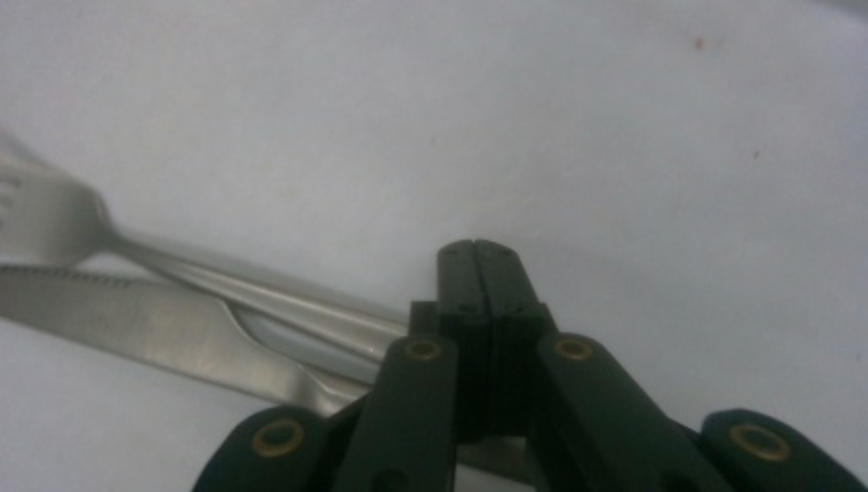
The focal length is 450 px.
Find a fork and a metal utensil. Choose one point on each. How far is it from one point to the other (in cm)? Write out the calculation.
Fork: at (56, 224), depth: about 11.9 cm
Metal utensil: at (170, 326), depth: about 11.7 cm
Gap in the image plane: about 4.2 cm
Depth gap = 11.9 - 11.7 = 0.2 cm
Straight-line distance = sqrt(gap in the image plane^2 + depth gap^2) = sqrt(4.2^2 + 0.2^2) = 4.2 cm
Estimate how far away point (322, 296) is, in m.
0.112
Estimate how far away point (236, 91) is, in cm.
12.2
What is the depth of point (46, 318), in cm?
11.8
